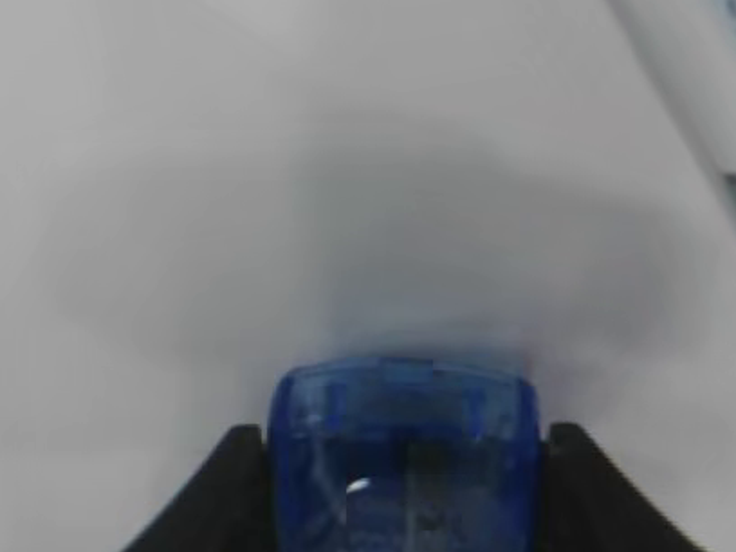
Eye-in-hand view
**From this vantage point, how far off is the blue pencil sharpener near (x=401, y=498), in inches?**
I'd estimate 4.6 inches.

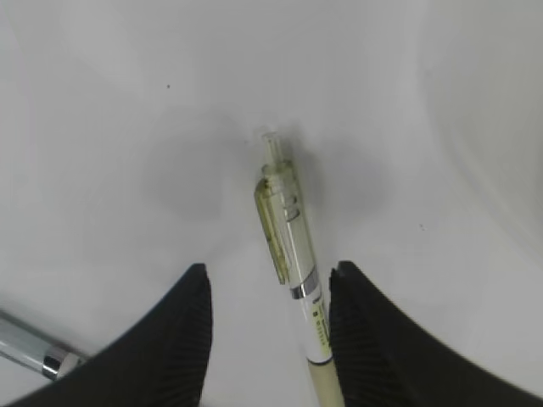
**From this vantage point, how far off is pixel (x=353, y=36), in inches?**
I'd estimate 5.3 inches.

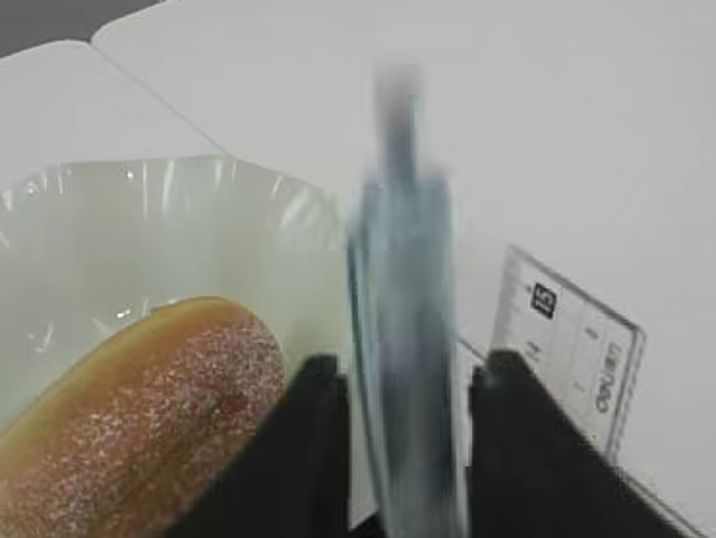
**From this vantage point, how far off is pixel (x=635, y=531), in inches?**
I'd estimate 3.1 inches.

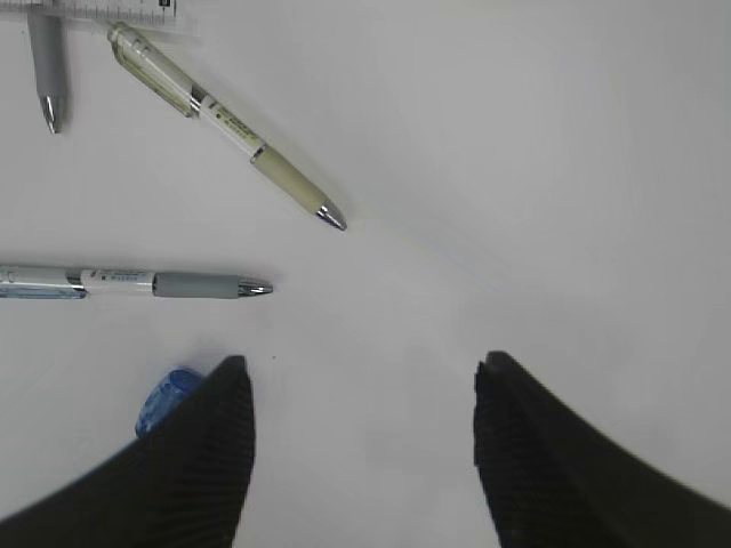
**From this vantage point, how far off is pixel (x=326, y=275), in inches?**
I'd estimate 11.0 inches.

